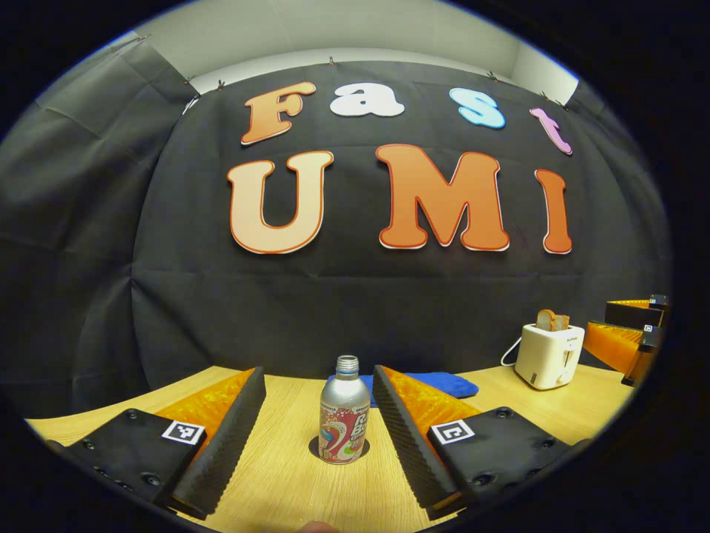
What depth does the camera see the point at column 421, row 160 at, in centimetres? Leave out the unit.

55.3

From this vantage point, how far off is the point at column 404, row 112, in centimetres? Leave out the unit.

57.9

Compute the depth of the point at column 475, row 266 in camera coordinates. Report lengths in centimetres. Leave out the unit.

55.1

